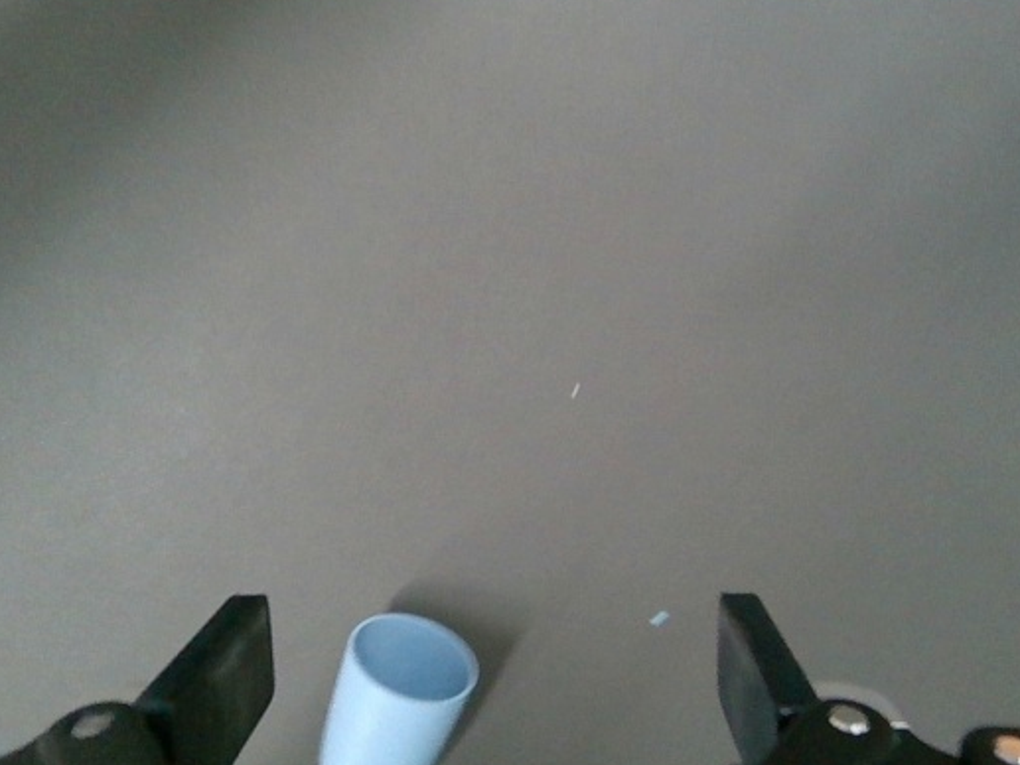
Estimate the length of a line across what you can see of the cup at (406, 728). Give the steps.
Physical span ≈ 7.3 cm
Edges: (331, 703), (449, 742)
Apparent span = √((449 − 331)² + (742 − 703)²) = 124 px
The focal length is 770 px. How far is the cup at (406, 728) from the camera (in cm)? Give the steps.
Depth = focal length × physical span / apparent span = 770 × 7.3 / 124 = 45.3 cm
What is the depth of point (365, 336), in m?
0.470
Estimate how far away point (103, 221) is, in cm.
45.8
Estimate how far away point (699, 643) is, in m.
0.498
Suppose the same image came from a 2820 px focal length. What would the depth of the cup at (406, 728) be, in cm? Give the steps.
Depth = focal length × physical span / apparent span = 2820 × 7.3 / 124 = 166.0 cm
